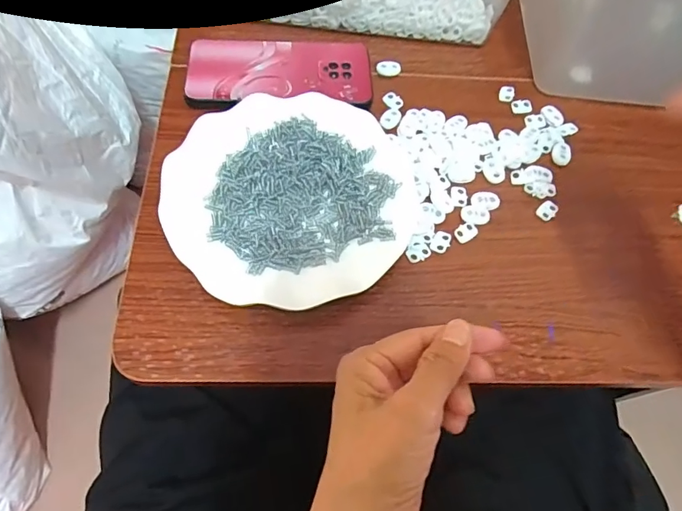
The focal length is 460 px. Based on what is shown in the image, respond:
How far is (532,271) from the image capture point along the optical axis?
356mm

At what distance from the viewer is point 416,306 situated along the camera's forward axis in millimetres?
332

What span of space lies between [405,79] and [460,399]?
1.007ft

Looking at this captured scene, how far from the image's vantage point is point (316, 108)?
0.382 m

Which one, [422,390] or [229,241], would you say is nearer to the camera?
[422,390]

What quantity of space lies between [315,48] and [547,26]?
0.774 feet

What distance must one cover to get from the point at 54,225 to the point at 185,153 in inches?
15.10

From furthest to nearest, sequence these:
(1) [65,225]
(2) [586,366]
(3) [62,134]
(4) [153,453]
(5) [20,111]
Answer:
(1) [65,225], (3) [62,134], (5) [20,111], (4) [153,453], (2) [586,366]

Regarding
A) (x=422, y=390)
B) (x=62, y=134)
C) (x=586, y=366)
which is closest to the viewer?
(x=422, y=390)

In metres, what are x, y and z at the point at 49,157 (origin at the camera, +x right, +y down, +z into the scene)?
(-0.365, -0.123, 0.563)

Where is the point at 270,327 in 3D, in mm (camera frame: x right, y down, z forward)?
(-49, 50, 318)

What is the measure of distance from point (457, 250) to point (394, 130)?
12.3cm

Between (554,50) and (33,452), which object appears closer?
(554,50)

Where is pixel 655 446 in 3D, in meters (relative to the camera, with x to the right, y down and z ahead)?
(0.549, 0.334, 0.825)

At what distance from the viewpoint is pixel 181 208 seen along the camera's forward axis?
1.085ft

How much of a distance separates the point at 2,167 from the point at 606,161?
0.629m

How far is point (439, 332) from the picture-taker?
250mm

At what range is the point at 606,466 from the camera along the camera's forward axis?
1.289 feet

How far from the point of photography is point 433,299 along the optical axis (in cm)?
33.6

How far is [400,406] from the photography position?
21.1 cm

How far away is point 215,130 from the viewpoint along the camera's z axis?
36.7cm

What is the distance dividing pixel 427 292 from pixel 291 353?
0.353 feet

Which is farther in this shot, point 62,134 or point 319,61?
point 62,134
